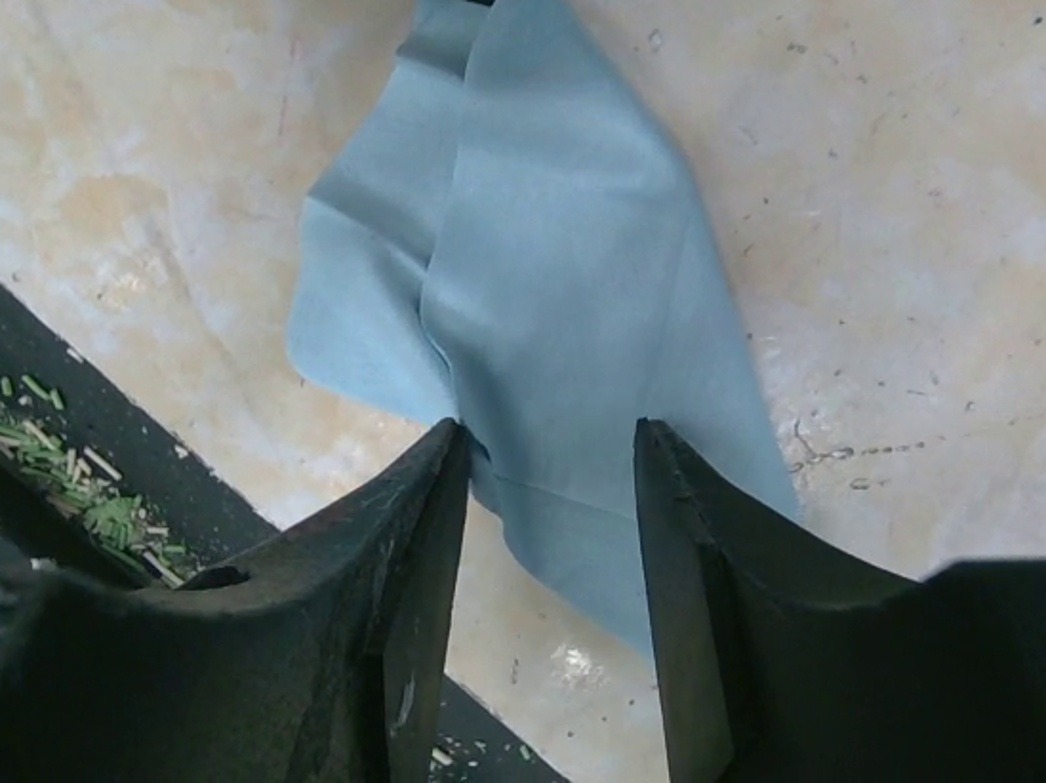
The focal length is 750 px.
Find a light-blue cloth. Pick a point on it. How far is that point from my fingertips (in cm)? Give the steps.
Where the fingertips would meet: at (554, 433), depth ≈ 14.9 cm
Light-blue cloth: at (511, 269), depth ≈ 15.6 cm
Ahead = object depth - fingertip depth = 15.6 - 14.9 = 0.7 cm
Right of the fingertips ≈ -0.9 cm
Down from the fingertips ≈ -3.3 cm
Straight-line distance = √(ahead² + right² + down²) = √(0.7² + (-0.9)² + (-3.3)²) = 3.5 cm
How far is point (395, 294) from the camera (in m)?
0.157
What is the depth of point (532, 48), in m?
0.150
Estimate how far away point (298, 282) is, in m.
0.160
